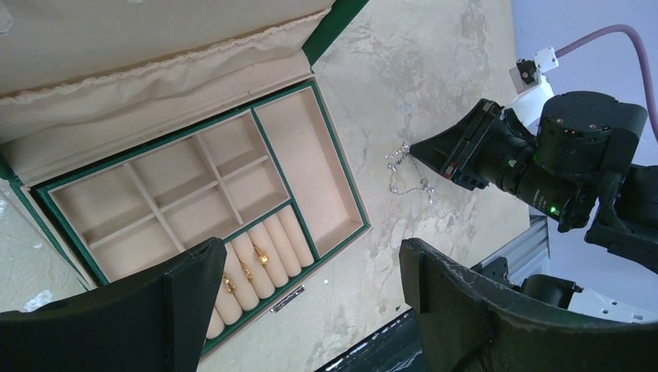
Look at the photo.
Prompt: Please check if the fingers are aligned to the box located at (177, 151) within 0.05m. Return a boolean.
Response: False

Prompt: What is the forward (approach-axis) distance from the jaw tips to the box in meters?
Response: ~0.109m.

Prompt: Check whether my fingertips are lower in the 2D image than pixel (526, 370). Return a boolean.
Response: False.

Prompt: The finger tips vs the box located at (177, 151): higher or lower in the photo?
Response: Lower.

